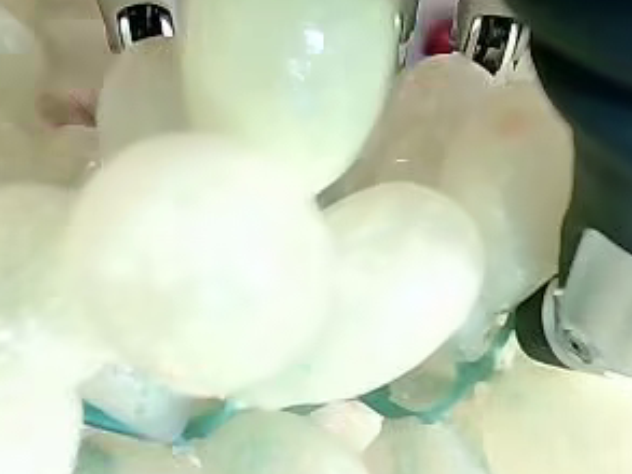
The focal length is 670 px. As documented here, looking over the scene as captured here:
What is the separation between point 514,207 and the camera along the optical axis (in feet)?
0.305

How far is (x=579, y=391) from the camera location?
10.2 centimetres

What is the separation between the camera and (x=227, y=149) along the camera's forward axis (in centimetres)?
7.4

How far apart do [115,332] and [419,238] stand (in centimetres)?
3.9

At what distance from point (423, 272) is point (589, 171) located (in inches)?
1.07

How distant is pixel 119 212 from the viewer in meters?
0.069

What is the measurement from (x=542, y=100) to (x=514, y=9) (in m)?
0.041

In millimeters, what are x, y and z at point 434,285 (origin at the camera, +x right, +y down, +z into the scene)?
(15, 6, 86)

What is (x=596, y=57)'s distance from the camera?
0.054m

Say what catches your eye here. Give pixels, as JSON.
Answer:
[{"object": "grapes", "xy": [244, 259]}]

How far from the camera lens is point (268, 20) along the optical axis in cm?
7.0

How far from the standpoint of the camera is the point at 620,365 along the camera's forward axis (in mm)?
80

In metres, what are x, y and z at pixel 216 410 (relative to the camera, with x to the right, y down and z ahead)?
(-0.015, 0.026, 0.100)

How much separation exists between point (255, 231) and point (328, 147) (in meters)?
0.015

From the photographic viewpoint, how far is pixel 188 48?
76 mm
